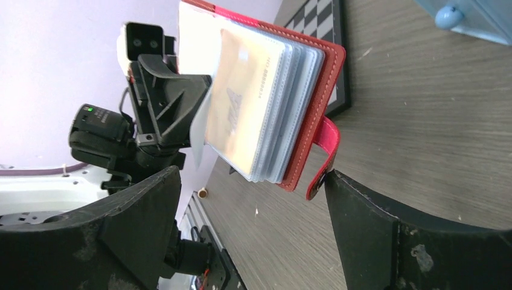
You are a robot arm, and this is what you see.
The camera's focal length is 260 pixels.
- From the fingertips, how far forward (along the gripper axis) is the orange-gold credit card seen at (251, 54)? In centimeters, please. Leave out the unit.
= 6.1
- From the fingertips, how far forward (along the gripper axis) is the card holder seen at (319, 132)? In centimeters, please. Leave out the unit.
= 2.5
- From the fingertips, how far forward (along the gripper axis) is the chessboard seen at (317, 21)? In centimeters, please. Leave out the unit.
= 37.7
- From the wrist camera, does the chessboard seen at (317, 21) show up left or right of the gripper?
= right
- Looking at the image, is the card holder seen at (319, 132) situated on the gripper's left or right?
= right
